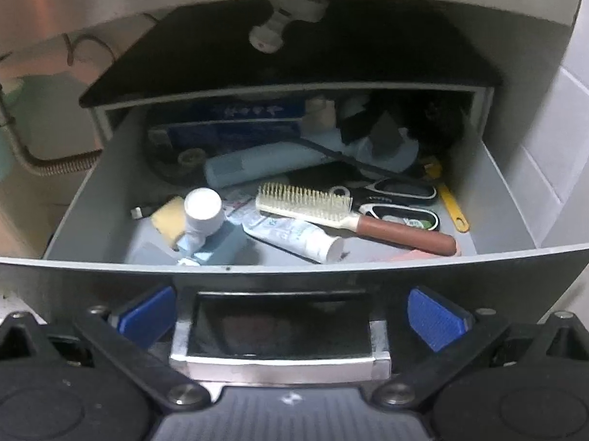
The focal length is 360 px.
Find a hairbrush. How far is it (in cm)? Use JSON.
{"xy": [319, 206], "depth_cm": 36.1}
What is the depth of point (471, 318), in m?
0.086
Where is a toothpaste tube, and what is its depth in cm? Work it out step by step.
Position in the image: (295, 238)
Opposite edges: (280, 249), (292, 218)
Size in the image = √((292 - 280)² + (249 - 218)²) = 33 px
Actual size ≈ 3.2 cm
Distance = focal length × actual size / size in the image = 360 × 3.2 / 33 = 34.9 cm
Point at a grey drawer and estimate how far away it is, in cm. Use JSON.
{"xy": [503, 192], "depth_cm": 28.1}
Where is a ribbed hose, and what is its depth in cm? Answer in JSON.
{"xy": [53, 168], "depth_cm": 62.9}
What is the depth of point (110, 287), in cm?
20.5
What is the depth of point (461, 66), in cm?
34.4
